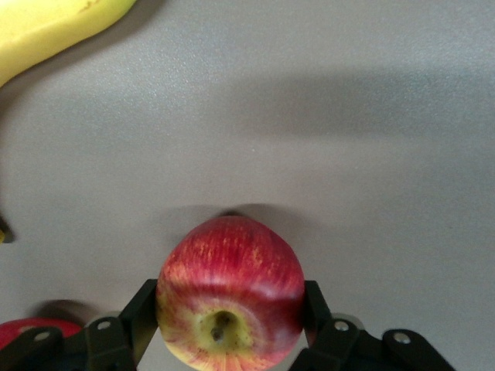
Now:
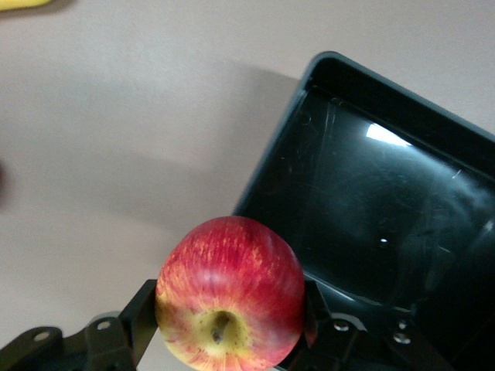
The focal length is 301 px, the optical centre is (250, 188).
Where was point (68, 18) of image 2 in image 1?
[166, 33]
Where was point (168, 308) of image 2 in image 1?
moved
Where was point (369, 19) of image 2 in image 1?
out of view
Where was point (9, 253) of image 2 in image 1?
out of view
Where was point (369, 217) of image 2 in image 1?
out of view
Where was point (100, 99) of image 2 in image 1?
[260, 165]
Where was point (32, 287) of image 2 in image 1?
out of view
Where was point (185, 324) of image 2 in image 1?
moved
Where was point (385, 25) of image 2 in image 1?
out of view
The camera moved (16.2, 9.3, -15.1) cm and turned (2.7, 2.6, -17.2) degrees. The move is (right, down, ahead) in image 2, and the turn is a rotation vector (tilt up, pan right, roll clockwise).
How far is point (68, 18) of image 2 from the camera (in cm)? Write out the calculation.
Same point in image 1: (166, 33)
Lens distortion: small
Without the rotation = (166, 33) rotated by (-2.7, -2.6, 17.2) degrees = (201, 29)
Disparity in x = 201 - 68 = 133 px
Pixels from centre = 201 - 250 = -49 px
Depth = (focal length * move right - pixels from centre * move ahead) / disparity = (301 * 16.2 - (-49) * (-15.1)) / 133 = (4876.2 - 739.9) / 133 = 4136.3 / 133 = 31.1 cm
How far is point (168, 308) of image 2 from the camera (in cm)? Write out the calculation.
Same point in image 1: it moved, so can't triangulate
Depth: about 13.0 cm
